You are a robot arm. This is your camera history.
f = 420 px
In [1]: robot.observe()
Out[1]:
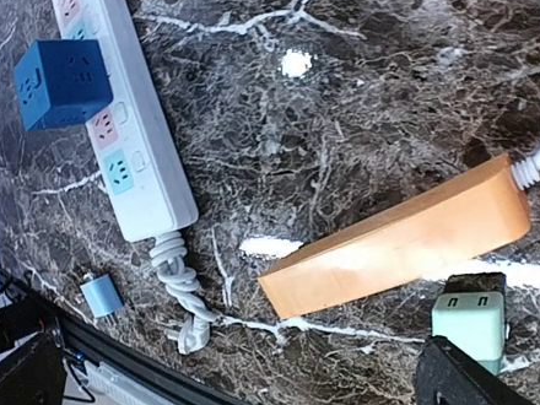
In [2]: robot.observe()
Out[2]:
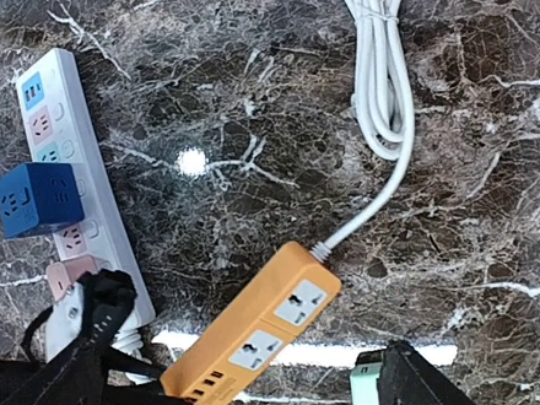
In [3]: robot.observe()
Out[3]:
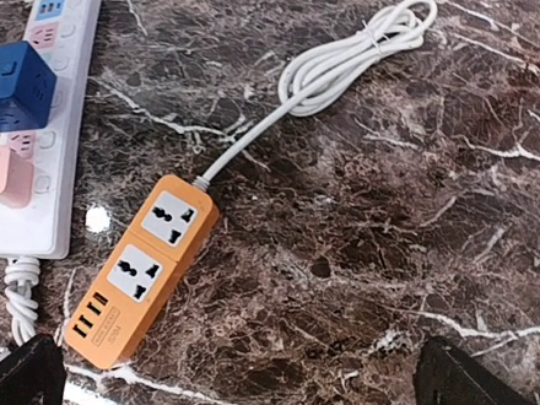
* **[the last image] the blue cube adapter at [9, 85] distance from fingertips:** 306 mm
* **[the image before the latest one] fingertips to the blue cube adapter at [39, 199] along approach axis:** 227 mm
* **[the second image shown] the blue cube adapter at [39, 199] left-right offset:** left by 178 mm
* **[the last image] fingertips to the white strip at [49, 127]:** 324 mm
